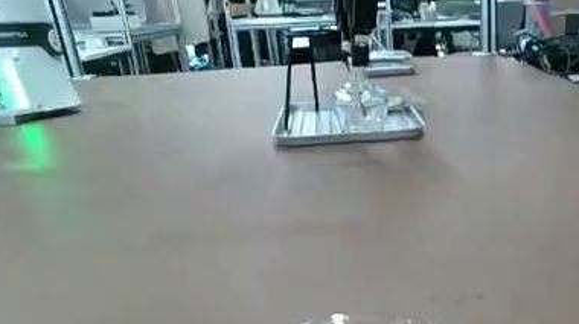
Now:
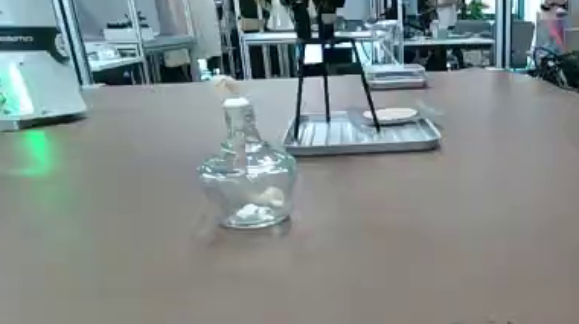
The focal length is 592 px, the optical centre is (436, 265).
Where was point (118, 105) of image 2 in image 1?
[111, 98]
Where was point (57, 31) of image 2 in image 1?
[50, 26]
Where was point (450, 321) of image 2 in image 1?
[426, 297]
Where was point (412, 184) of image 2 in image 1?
[396, 172]
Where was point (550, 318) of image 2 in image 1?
[516, 292]
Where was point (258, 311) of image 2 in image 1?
[255, 291]
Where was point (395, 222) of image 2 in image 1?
[379, 208]
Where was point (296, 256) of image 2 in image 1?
[288, 241]
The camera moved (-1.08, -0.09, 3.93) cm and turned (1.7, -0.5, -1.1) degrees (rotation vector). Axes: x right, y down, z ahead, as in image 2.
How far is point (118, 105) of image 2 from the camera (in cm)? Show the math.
Same point in image 1: (111, 98)
Lens distortion: small
With the camera's turn undone = (111, 98) rotated by (-1.7, 0.5, 1.1) degrees = (123, 111)
Disparity in y = 111 - 105 = 6 px, too small to triangulate
Depth by eye: about 118.0 cm
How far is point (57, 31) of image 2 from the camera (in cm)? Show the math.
Same point in image 1: (50, 26)
Lens distortion: small
With the camera's turn undone = (50, 26) rotated by (-1.7, 0.5, 1.1) degrees = (66, 40)
Disparity in x = 66 - 57 = 9 px, too small to triangulate
Depth by eye: about 96.2 cm
